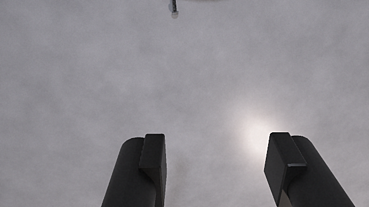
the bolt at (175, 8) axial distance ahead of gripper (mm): 227
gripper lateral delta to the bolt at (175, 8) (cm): left 2.1
